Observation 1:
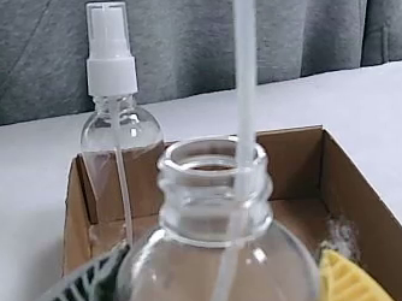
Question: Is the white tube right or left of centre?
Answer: Left

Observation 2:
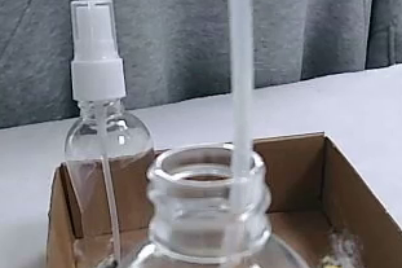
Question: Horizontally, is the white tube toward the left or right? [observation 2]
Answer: Left

